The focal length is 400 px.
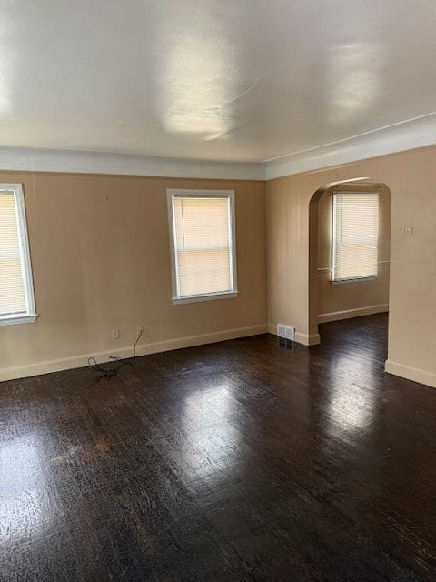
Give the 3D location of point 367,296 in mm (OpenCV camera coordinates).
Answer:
(2689, 106, 7258)

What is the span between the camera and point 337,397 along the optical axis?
3.86 m

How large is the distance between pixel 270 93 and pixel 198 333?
363cm

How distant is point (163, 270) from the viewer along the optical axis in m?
5.36

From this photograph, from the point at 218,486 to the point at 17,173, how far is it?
3.79m

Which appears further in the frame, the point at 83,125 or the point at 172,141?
the point at 172,141

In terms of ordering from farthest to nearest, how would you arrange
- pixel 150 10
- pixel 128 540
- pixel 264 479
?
1. pixel 264 479
2. pixel 128 540
3. pixel 150 10

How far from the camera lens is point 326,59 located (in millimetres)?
2242

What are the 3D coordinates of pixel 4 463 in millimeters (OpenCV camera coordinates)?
(-1548, 1245, 2918)

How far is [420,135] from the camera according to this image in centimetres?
380

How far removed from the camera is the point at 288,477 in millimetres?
2629

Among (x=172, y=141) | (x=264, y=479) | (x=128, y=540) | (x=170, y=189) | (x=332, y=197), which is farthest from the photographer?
(x=332, y=197)

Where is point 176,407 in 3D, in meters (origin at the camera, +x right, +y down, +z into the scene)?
(-0.38, 1.09, 3.75)

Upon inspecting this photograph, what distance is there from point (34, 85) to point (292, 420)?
3102mm

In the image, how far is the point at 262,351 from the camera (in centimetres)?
542

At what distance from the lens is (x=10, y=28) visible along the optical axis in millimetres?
1811

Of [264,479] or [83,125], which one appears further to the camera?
[83,125]

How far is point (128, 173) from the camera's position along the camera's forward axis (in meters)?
4.96

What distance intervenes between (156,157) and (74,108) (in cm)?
209

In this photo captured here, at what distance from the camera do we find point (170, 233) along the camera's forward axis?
5.33 m

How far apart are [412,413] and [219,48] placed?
10.4 feet

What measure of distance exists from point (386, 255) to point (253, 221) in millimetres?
2854

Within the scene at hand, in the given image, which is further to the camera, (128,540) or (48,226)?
(48,226)
